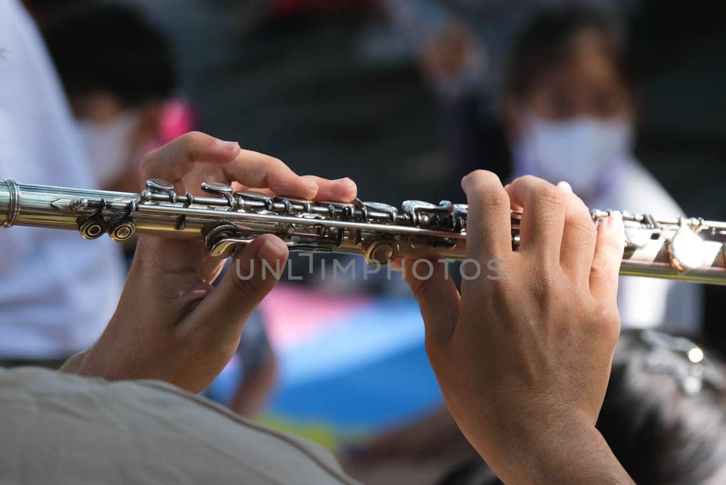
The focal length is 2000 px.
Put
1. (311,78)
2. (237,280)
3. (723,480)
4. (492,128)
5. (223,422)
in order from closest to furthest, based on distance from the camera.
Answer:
(223,422), (237,280), (723,480), (492,128), (311,78)

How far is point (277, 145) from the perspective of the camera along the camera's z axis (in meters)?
14.3

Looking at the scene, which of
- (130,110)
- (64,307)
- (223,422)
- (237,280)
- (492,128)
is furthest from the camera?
(492,128)

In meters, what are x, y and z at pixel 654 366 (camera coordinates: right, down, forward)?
(0.51, 0.22, 3.52)

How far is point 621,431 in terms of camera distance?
336 centimetres

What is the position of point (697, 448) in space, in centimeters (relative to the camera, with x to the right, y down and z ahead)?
(57, 35, 341)

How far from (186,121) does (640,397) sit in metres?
3.54

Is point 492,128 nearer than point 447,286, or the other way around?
point 447,286

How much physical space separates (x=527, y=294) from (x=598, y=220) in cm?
54

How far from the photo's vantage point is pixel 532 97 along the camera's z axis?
6.84 m

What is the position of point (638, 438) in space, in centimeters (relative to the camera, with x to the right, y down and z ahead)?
(46, 33, 335)

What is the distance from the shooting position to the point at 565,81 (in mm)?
6740

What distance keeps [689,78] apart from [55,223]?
11.9m

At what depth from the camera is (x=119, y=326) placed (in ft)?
9.05

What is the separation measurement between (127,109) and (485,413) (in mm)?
3731

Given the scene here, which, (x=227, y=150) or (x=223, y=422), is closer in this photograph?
(x=223, y=422)

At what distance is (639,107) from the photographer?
296 inches

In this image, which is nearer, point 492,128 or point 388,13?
point 492,128

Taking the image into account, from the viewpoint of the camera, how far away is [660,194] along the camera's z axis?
20.6ft

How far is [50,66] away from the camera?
4620mm

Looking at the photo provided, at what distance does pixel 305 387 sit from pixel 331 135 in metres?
7.27

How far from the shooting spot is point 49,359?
4.26 meters

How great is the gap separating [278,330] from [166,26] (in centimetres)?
1101
